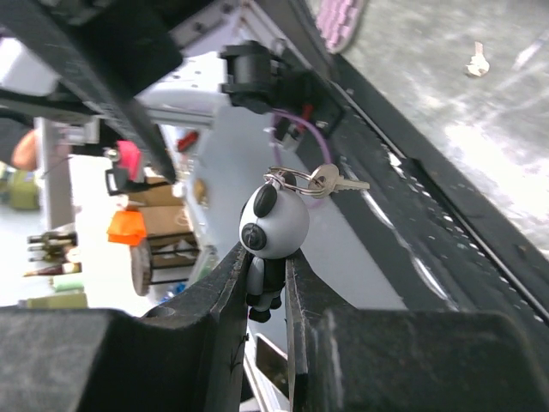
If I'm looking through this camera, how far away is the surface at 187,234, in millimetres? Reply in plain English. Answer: Along the camera's viewing axis, the surface at 187,234 is 2350 millimetres out.
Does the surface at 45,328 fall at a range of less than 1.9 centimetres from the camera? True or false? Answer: False.
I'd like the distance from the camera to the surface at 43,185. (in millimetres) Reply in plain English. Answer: The range from the camera to the surface at 43,185 is 763 millimetres.
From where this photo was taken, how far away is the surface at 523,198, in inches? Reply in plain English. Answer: Measured from the camera, the surface at 523,198 is 12.4 inches away.
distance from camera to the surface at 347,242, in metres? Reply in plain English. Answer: Relative to the camera, the surface at 347,242 sits at a depth of 0.492 metres.
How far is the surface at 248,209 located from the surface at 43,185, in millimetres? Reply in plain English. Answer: The distance from the surface at 248,209 to the surface at 43,185 is 838 millimetres.
